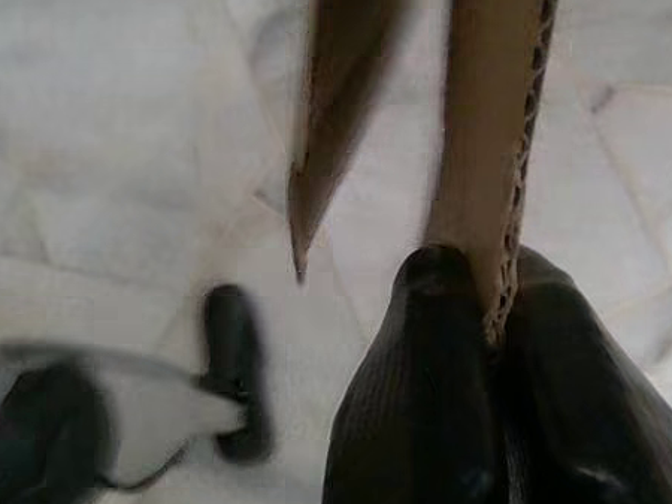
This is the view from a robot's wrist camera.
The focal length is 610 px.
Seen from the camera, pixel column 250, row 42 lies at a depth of 70.8 cm.
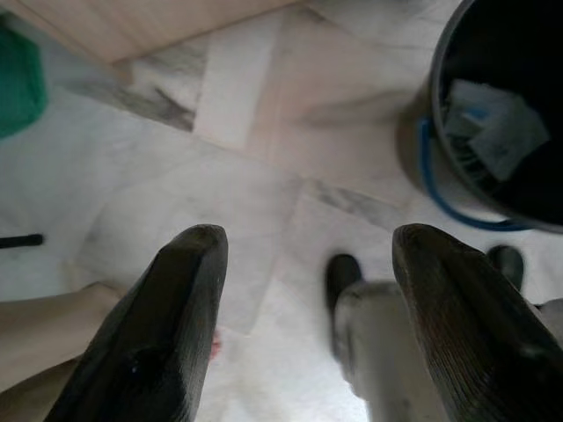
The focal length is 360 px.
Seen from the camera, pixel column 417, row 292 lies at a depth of 8.4 cm.
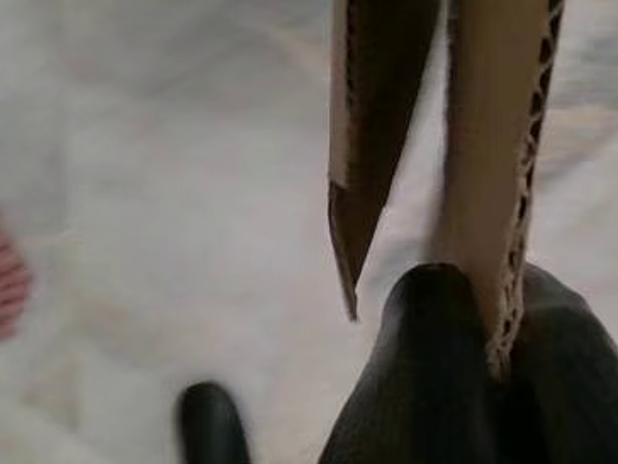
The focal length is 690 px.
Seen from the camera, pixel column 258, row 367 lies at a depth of 68.9 cm.
